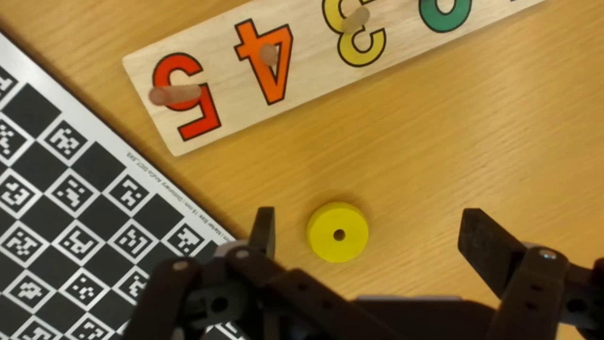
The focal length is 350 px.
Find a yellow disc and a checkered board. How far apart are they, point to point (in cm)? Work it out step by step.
Yellow disc: pixel (338, 229), depth ~ 20.6 cm
Checkered board: pixel (99, 218), depth ~ 18.8 cm
Gap in the image plane ~ 13.2 cm
Depth gap = 20.6 - 18.8 = 1.8 cm
Distance = sqrt(gap in the image plane**2 + depth gap**2) = sqrt(13.2**2 + 1.8**2) = 13.3 cm
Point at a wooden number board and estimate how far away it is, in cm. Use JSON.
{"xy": [208, 55], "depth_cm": 16.7}
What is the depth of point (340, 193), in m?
0.204
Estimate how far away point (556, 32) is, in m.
0.185
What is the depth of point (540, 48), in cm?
18.7
